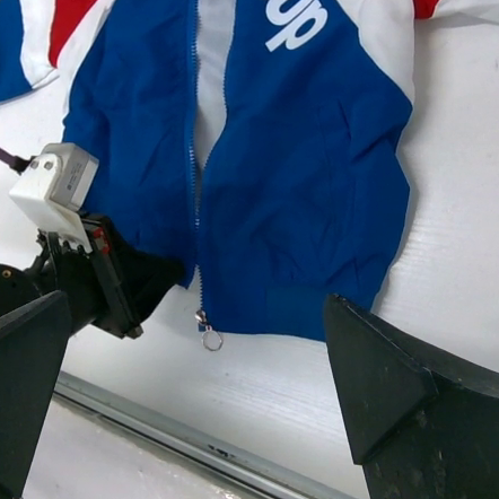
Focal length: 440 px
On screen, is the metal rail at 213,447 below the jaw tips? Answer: Yes
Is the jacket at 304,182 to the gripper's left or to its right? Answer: Right
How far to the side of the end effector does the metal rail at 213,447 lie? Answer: Right by 0.007 metres
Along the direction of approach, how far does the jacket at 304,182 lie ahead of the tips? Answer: Roughly 0.175 metres
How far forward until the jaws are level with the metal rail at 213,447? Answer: Roughly 0.037 metres
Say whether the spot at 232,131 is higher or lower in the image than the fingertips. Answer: Higher
